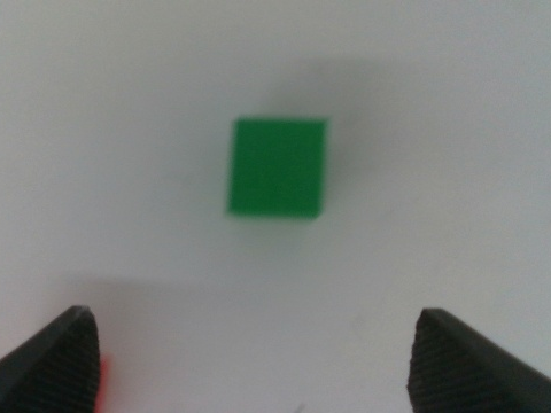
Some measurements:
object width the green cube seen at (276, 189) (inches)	1.8
